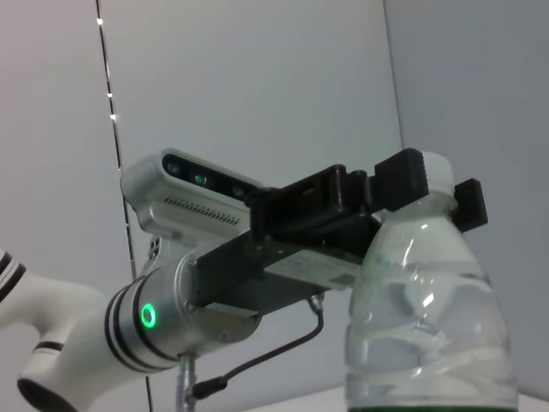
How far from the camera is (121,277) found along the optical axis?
781mm

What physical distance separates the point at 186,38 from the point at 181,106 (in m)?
0.09

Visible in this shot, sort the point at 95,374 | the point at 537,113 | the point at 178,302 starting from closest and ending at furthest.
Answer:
the point at 178,302, the point at 95,374, the point at 537,113

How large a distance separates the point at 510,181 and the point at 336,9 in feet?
1.20

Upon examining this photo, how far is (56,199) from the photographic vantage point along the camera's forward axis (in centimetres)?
76.3

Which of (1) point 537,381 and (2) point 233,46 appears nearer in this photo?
(1) point 537,381

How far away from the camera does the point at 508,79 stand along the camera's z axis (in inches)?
26.37

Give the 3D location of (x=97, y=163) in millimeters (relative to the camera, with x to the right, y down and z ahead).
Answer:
(-220, -53, 778)

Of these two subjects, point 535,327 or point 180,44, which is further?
point 180,44

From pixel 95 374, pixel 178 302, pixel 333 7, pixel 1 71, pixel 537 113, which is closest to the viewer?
pixel 178 302

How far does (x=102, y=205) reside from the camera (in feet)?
2.55

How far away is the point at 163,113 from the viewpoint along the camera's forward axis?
2.638 feet

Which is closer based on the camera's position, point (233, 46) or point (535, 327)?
point (535, 327)

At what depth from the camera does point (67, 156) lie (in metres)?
0.77

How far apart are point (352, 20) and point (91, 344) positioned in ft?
2.17

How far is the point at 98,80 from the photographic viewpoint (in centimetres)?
78.2

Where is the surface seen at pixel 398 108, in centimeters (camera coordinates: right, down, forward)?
(18.2, -14.3, 89.6)

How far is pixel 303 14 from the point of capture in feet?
2.84

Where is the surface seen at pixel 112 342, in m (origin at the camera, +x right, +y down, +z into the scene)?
(-0.089, 0.075, 0.347)

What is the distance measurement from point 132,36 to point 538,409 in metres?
0.65

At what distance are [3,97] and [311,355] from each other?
1.661 feet

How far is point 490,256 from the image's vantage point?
737mm

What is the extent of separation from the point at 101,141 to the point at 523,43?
1.658 ft
